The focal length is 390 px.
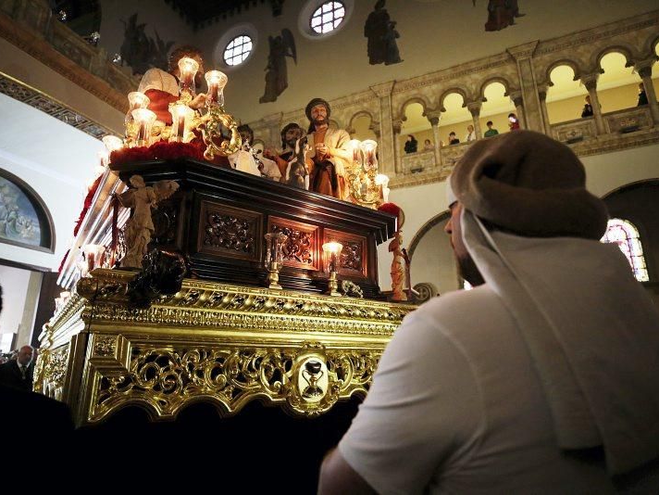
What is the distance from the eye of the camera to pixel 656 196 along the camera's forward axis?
988cm

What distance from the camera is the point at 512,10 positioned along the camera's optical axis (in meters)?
10.00

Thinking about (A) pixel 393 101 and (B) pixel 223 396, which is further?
(A) pixel 393 101

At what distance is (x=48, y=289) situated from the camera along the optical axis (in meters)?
9.58

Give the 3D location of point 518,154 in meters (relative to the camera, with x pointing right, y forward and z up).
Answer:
(0.35, 0.73, 0.17)

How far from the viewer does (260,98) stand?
41.6 feet

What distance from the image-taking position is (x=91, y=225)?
2.85m

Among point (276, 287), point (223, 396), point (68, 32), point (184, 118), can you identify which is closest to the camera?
point (223, 396)

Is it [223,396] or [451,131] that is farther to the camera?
[451,131]

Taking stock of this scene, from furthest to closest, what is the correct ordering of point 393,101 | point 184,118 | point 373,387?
point 393,101 → point 184,118 → point 373,387

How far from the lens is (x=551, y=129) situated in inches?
358

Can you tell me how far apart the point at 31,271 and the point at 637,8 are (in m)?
16.0

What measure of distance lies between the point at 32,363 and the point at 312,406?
6116 mm

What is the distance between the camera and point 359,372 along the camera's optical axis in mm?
1638

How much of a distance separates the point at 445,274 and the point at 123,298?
1114 centimetres

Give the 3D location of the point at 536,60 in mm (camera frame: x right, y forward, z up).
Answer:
(5053, 9565, 4560)

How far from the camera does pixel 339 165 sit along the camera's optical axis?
2883 millimetres

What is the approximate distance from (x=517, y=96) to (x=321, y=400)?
10160 millimetres

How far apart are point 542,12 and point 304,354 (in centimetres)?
1161

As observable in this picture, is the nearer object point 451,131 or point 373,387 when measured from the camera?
point 373,387

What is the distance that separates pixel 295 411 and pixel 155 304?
2.05 ft

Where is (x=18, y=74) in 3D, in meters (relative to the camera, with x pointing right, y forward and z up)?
(-5.61, 6.89, 3.11)

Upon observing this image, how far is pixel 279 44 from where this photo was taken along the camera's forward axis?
12693 mm
